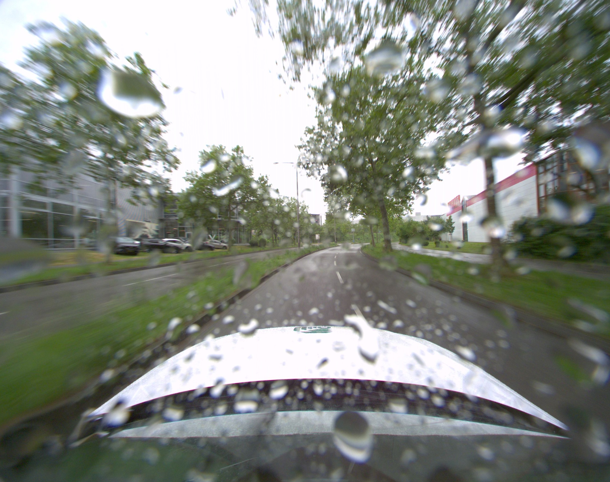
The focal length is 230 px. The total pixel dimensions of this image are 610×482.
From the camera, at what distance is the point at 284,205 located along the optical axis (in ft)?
145

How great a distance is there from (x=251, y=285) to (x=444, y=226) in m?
52.5

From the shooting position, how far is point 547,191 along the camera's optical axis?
2328 cm

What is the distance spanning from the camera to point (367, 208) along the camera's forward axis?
37038mm

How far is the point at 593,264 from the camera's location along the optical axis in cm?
975

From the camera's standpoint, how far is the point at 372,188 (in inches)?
810

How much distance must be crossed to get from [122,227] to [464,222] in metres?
65.5

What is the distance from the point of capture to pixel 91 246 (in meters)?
27.1

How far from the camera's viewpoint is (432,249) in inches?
974

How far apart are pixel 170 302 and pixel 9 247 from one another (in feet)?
74.1

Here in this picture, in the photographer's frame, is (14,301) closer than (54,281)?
Yes

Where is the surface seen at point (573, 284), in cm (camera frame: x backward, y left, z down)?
(-568, -659, 111)

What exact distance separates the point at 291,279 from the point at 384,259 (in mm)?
8195

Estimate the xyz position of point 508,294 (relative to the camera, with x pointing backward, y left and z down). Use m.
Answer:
(-5.26, -4.59, 1.24)

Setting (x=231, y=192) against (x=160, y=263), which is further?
(x=231, y=192)

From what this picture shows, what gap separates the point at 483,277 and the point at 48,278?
15.6m

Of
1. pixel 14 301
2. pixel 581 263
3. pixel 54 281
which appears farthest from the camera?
pixel 581 263

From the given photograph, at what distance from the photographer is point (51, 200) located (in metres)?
21.4

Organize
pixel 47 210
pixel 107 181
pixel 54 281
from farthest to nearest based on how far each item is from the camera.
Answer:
pixel 47 210, pixel 107 181, pixel 54 281

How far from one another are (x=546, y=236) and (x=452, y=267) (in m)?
7.54

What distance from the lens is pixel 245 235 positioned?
166 feet

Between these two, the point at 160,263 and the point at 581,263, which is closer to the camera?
the point at 581,263

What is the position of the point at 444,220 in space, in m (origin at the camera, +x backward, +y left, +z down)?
(-50.37, -29.88, -4.18)
